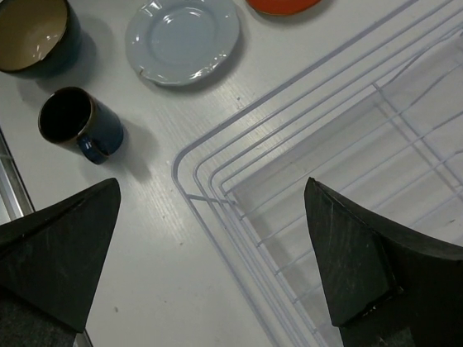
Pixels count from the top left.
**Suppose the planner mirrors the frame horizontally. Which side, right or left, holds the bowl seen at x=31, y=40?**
right

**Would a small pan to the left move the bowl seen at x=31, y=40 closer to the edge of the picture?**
no

